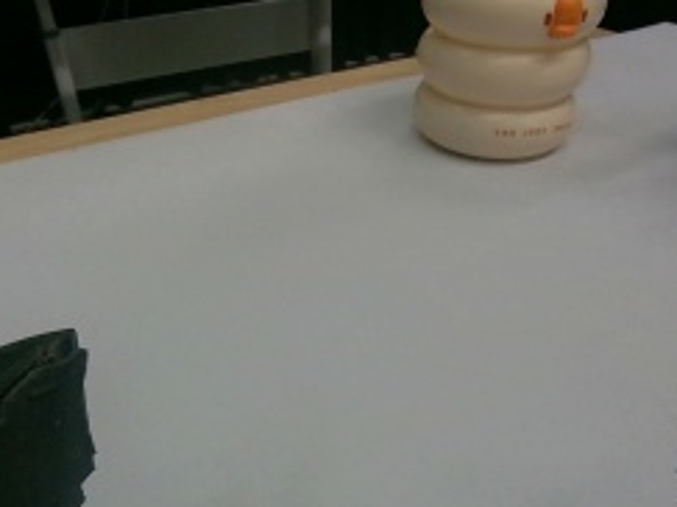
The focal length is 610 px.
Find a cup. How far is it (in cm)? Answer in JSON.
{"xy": [502, 84], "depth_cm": 33.8}
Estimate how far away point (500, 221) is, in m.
0.318
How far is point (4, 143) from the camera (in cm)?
44.2
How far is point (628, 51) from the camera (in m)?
0.538
